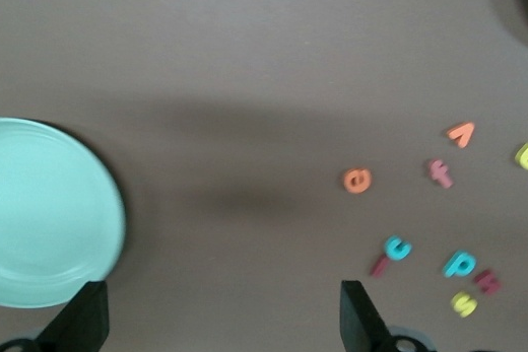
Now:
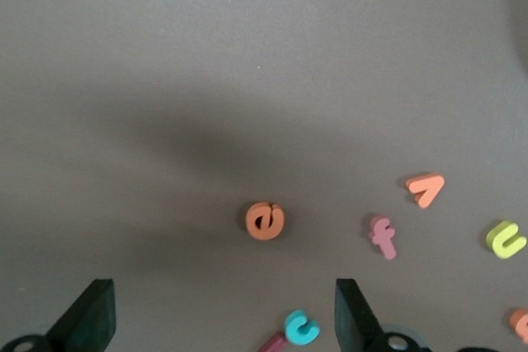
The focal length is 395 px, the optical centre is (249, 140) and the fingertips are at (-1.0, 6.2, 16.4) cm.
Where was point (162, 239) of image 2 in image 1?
[291, 206]
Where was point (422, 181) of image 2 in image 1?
[458, 129]
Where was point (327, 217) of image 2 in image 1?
[398, 168]
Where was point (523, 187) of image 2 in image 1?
out of view
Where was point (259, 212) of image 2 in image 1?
[351, 175]
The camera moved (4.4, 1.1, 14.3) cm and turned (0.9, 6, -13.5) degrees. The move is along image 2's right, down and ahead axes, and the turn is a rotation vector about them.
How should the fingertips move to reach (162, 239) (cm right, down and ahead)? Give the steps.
Same point in image 1: (291, 206)
Lens distortion: small
With the camera's turn undone = (291, 206) rotated by (-0.9, -6, 13.5) degrees = (233, 215)
Shift in x = 233 − 162 = 71 px
Pixels from centre = 233 − 249 = -16 px
Depth = (focal length × move right − pixels from centre × move ahead) / shift = (395 × 4.4 − (-16) × 14.3) / 71 = (1738 − (-228.8)) / 71 = 1966.8 / 71 = 27.7 cm
Right of the camera = (x − centre x) × depth / focal length = (162 − 249) × 27.7 / 395 = -6.1 cm
Down from the camera = (y − centre y) × depth / focal length = (239 − 140) × 27.7 / 395 = 6.9 cm
From the fingertips = (right, down, depth) − fingertips = (-6.1, 6.9, 27.7) − (-1.0, 6.2, 16.4) = (-5.1, 0.7, 11.3) cm
Between the fingers? no
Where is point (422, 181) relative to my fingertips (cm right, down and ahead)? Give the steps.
Same point in image 1: (458, 129)
Lens distortion: small
With the camera's turn undone = (458, 129) rotated by (-0.9, -6, 13.5) degrees = (404, 178)
Shift in x = 404 − 422 = -18 px
Pixels from centre = 404 − 249 = 155 px
Depth = (focal length × move right − pixels from centre × move ahead) / shift = (395 × 4.4 − 155 × 14.3) / (-18) = (1738 − 2216.5) / (-18) = -478.5 / (-18) = 26.6 cm
Right of the camera = (x − centre x) × depth / focal length = (422 − 249) × 26.6 / 395 = 11.7 cm
Down from the camera = (y − centre y) × depth / focal length = (181 − 140) × 26.6 / 395 = 2.8 cm
From the fingertips = (right, down, depth) − fingertips = (11.7, 2.8, 26.6) − (-1.0, 6.2, 16.4) = (12.7, -3.4, 10.2) cm
Between the fingers? no
